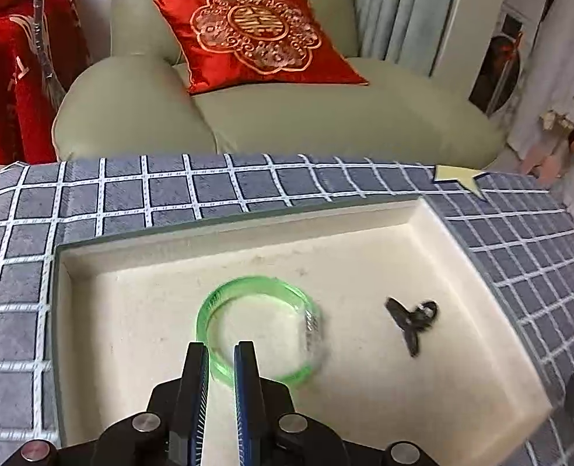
**Question:** Given the surface at (215, 291) and the red cushion seen at (261, 31), return the one farther from the camera.
**Answer:** The red cushion seen at (261, 31)

**Question:** How far from the camera would you say the black hair clip seen at (412, 323) is, in millimetres?
**Answer:** ~231 millimeters

**Question:** Does the cream tray seen at (506, 364) lie farther from the camera than the surface at (447, 136)? Return a boolean.
**Answer:** False

